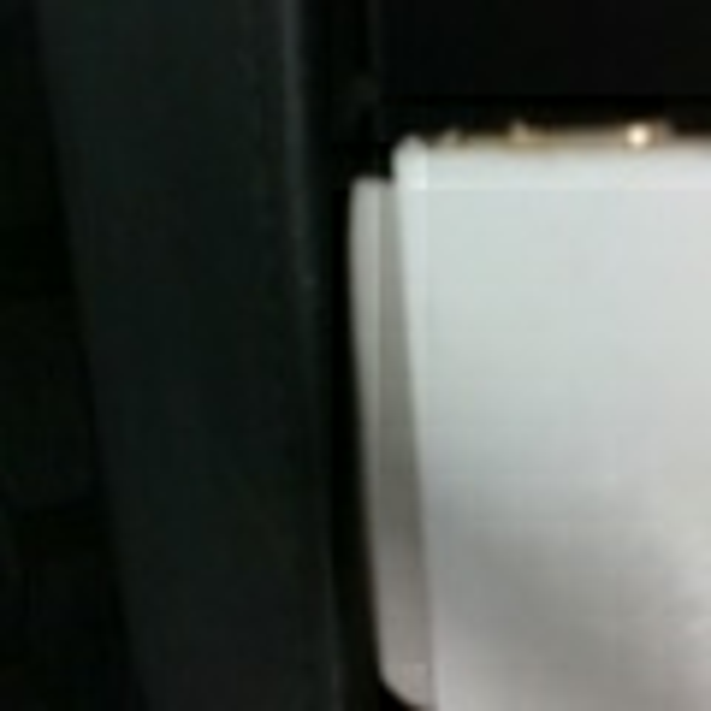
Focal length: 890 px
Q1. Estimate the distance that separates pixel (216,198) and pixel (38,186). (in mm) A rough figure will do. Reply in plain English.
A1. Somewhere around 291 mm.

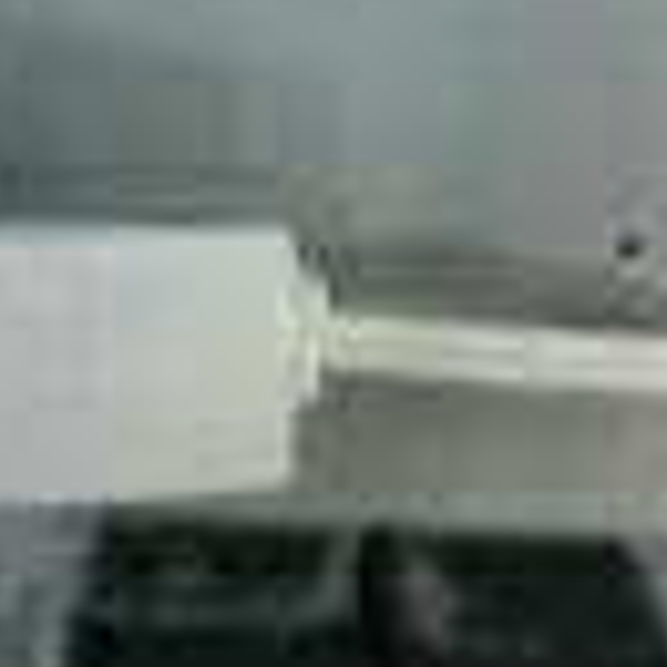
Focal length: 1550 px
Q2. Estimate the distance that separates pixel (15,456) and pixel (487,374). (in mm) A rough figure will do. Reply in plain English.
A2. Somewhere around 59 mm.

